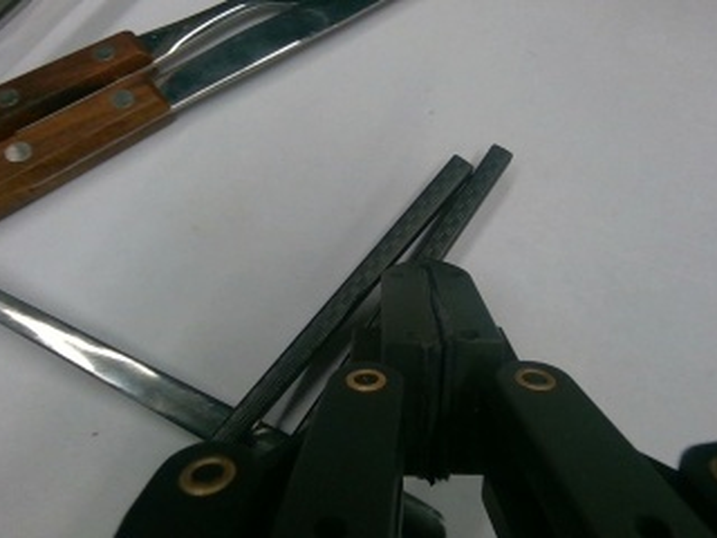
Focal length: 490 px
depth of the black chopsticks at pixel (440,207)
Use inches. Maybe 4.9 in.
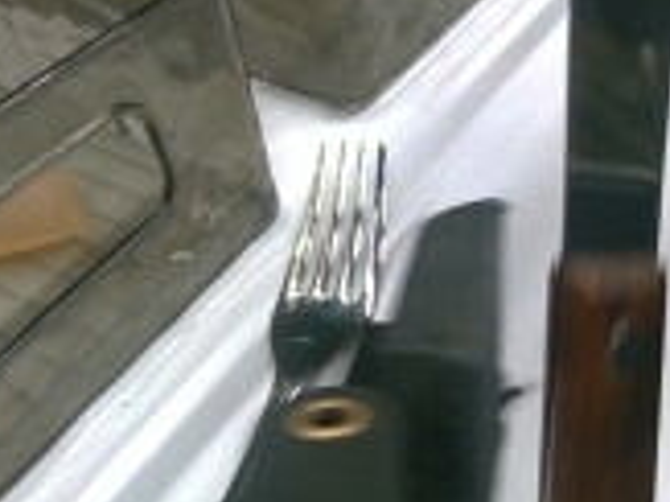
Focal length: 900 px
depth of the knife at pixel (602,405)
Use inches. Maybe 3.3 in.
